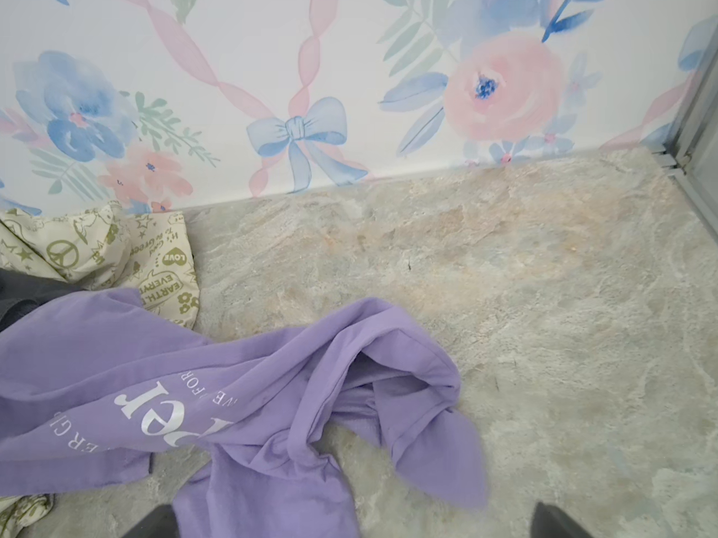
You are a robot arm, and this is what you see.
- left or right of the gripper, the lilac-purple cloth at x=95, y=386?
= left
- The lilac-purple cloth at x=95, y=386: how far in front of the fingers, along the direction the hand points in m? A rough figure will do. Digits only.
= 0.18
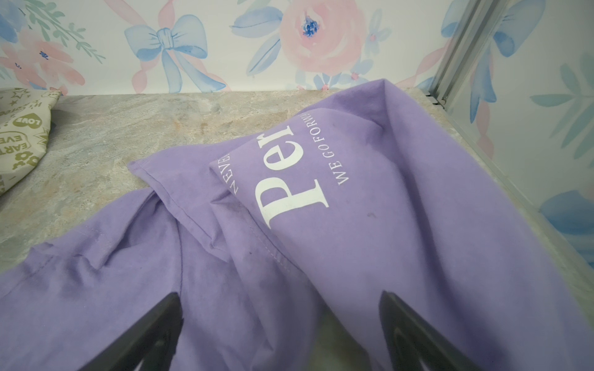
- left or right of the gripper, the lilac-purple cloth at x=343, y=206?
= right
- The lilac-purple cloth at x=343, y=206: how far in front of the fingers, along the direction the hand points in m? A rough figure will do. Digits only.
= 0.06
